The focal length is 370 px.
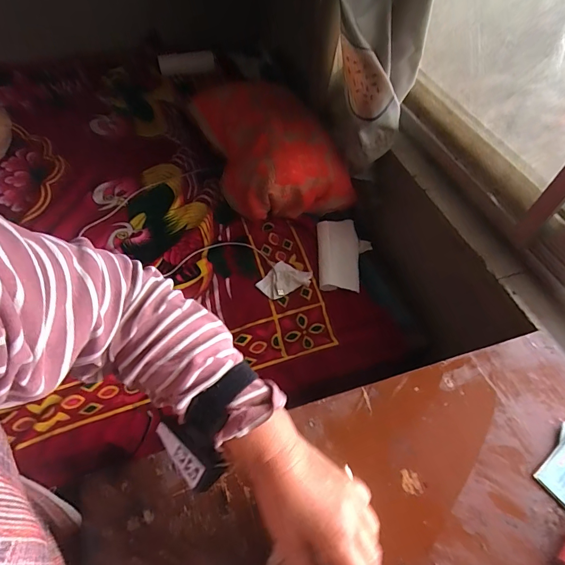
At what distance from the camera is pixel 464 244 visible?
66.5 cm

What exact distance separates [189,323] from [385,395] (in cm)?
27.1

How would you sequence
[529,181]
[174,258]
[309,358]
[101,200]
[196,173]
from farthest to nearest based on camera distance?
1. [196,173]
2. [101,200]
3. [174,258]
4. [309,358]
5. [529,181]

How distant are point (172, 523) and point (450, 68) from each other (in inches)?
33.99

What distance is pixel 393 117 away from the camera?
76.4 centimetres

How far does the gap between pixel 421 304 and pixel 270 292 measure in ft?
1.006

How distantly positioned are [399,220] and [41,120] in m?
1.150

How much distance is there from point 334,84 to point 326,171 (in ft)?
0.730

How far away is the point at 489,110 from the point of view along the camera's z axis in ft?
2.150

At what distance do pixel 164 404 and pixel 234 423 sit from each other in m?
0.067

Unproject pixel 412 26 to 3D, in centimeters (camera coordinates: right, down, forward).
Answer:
(22.5, -44.5, 64.7)

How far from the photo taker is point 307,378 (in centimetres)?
70.5

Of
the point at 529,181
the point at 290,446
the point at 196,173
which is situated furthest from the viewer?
the point at 196,173

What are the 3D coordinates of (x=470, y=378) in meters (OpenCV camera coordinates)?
(0.243, 0.124, 0.480)

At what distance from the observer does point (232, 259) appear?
0.850 metres

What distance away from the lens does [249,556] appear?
0.353 meters

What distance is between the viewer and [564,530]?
384mm

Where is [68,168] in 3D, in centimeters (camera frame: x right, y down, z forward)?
(-58.4, -31.3, 101.7)

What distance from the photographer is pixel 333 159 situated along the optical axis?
0.871m

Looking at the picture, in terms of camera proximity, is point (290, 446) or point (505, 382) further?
point (505, 382)

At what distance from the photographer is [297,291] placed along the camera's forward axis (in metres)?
0.790

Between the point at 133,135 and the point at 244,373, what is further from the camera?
the point at 133,135

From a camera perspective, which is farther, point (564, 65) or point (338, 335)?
point (338, 335)
